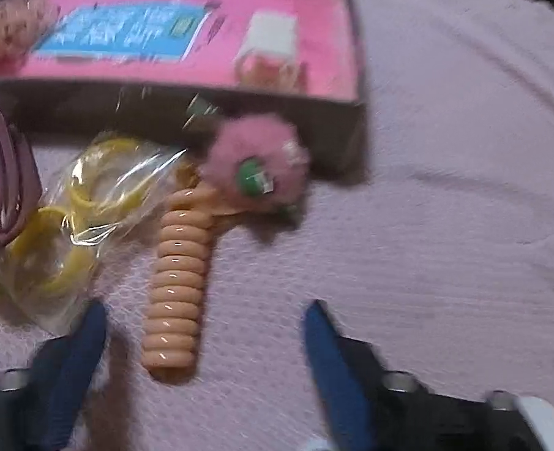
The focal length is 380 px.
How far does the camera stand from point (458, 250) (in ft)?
0.49

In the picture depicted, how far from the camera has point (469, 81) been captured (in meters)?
0.23

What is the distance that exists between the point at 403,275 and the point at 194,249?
0.263 feet

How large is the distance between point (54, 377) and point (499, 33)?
426mm

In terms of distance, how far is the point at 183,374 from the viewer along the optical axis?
0.11 meters

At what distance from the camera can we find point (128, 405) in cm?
10.5

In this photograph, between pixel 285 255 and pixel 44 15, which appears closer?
pixel 285 255

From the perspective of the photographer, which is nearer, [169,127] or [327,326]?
[327,326]

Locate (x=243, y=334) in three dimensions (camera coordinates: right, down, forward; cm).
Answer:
(-1.0, 3.7, 12.3)

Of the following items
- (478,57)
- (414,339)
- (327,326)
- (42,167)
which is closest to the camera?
(327,326)

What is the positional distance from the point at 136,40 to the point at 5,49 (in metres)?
0.10

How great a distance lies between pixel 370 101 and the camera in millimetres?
199

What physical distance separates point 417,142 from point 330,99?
0.07 meters

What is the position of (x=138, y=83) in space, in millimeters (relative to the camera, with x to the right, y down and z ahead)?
(-54, -57, 135)

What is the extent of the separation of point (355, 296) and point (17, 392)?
112 millimetres

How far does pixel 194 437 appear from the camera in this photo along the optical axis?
0.338 ft

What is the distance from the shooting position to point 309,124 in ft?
0.48

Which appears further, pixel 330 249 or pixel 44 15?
pixel 44 15

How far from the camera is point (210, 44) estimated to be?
218mm

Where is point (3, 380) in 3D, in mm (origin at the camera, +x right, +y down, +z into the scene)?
(-59, 36, 63)

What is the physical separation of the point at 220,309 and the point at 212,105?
3.04 inches

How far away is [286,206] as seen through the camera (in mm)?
142

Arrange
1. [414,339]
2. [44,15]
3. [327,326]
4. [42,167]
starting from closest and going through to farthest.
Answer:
[327,326] → [414,339] → [42,167] → [44,15]
